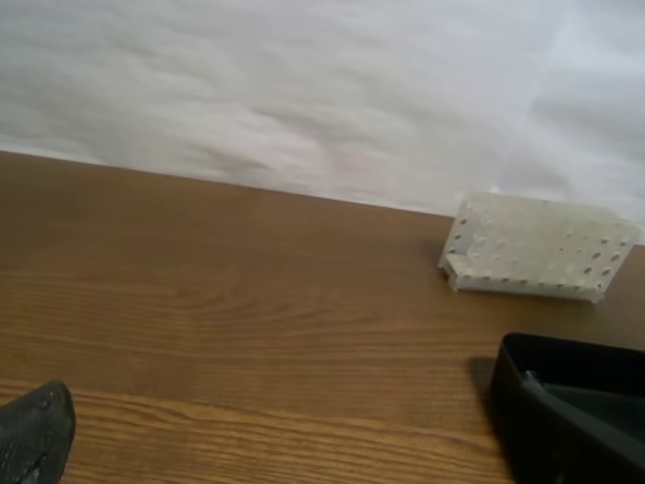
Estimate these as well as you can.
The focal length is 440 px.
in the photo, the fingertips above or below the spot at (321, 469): above
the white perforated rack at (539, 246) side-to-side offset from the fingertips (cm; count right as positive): 24.1
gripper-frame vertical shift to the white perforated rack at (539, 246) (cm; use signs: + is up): -13.0
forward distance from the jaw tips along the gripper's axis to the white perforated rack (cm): 35.5
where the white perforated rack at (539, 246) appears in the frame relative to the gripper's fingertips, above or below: above
